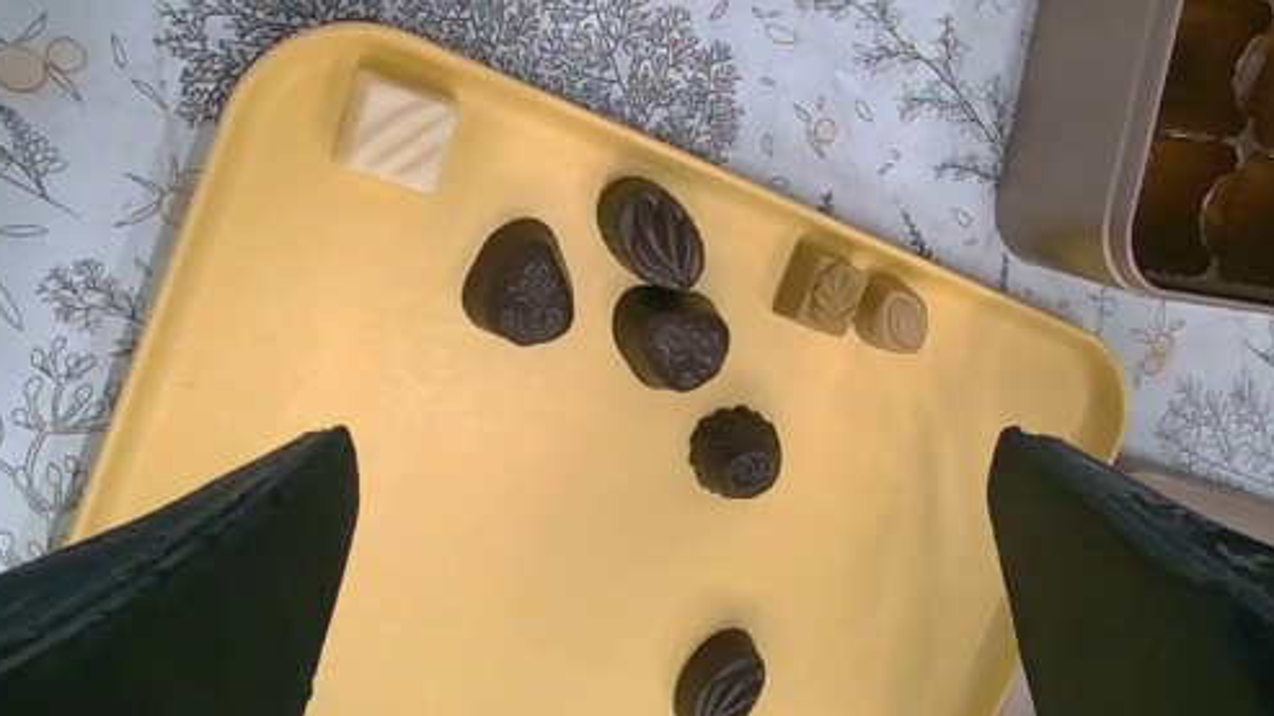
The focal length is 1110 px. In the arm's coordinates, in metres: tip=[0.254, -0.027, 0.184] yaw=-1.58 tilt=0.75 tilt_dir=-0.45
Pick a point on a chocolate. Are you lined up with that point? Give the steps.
Chocolate: pixel (518, 301)
Spot straight below the gripper: (458, 264)
Error right in the image ≈ 0.014 m
Error up in the image ≈ -0.009 m
Image right, in the arm's axes = (cos(yaw), sin(yaw)) = (cos(-1.58), sin(-1.58)) = (-0.009, -1.000)
Image up, in the arm's axes = (-sin(yaw), cos(yaw)) = (1.000, -0.009)
Move = error right × image right + error up × image up = 0.014 × (-0.009, -1.000) + (-0.009) × (1.000, -0.009) = (-0.009, -0.014) m
Target = tip + move = (0.254, -0.027) + (-0.009, -0.014) = (0.245, -0.041) m
Distance to move = √((-0.009)² + (-0.014)²) = 0.017 m
Lined up (within 0.02 m)? 0.017 < 0.02, so yes
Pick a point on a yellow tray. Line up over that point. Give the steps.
Yellow tray: pixel (549, 564)
Spot straight below the gripper: (458, 264)
Error right in the image ≈ 0.025 m
Error up in the image ≈ -0.094 m
Image right, in the arm's axes = (cos(yaw), sin(yaw)) = (cos(-1.58), sin(-1.58)) = (-0.009, -1.000)
Image up, in the arm's axes = (-sin(yaw), cos(yaw)) = (1.000, -0.009)
Move = error right × image right + error up × image up = 0.025 × (-0.009, -1.000) + (-0.094) × (1.000, -0.009) = (-0.094, -0.024) m
Target = tip + move = (0.254, -0.027) + (-0.094, -0.024) = (0.160, -0.051) m
Distance to move = √((-0.094)² + (-0.024)²) = 0.097 m
Lined up before the move (within 0.02 m)? 0.097 ≥ 0.02, so no
